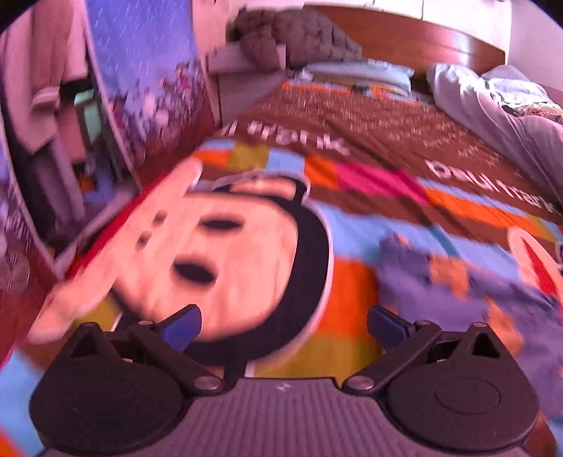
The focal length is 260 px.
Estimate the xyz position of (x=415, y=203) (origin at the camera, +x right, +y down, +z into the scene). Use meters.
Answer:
(0.187, -0.058, 0.338)

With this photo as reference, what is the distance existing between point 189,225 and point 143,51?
805mm

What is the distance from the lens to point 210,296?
0.205 metres

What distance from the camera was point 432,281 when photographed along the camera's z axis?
0.203 m

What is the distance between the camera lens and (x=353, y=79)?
114.5cm

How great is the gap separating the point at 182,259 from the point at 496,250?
1.290 ft

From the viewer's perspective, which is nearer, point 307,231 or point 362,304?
point 362,304

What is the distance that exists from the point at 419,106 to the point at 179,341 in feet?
4.064

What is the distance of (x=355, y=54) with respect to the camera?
1224 millimetres

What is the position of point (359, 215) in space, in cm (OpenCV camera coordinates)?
(9.4, -3.6, 31.6)

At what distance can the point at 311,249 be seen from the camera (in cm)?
25.8

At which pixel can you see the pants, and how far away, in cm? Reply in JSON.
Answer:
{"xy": [457, 291], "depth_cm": 19.4}

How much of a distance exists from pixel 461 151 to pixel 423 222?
44.2 centimetres

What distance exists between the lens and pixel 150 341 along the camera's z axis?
7.6cm

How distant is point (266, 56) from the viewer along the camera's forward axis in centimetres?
101.2

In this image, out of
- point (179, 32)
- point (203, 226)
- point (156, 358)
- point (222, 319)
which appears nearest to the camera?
point (156, 358)

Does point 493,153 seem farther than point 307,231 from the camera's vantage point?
Yes

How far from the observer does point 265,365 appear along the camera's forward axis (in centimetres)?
16.6
